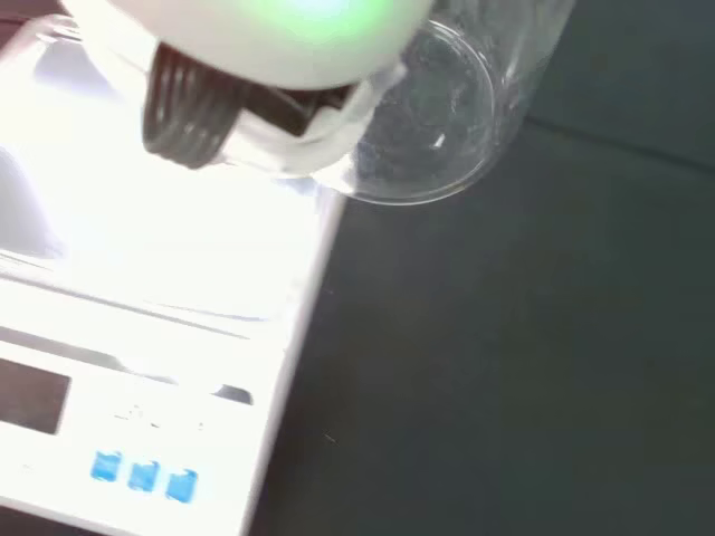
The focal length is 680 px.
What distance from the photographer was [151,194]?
1.097 feet

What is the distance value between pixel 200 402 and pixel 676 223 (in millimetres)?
265

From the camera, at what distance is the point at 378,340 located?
0.35 meters

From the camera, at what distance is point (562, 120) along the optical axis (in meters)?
0.38

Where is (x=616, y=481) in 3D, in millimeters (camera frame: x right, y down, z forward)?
(123, 103, 332)

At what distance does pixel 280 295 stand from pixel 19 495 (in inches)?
5.38

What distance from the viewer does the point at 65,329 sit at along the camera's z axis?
29.9 centimetres

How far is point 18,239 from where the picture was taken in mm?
316

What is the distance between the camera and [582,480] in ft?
1.08

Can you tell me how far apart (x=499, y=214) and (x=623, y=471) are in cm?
14.2

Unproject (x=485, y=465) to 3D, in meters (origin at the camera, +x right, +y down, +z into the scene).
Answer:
(0.060, 0.094, 0.328)

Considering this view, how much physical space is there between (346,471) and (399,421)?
0.04m

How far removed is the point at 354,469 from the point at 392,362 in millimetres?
56

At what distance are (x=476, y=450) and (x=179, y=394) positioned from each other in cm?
14.2

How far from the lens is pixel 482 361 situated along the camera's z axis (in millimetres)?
347

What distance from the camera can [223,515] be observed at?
28.6 centimetres

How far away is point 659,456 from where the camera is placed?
33.9cm

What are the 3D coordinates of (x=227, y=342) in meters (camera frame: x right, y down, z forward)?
(-0.060, 0.033, 0.305)
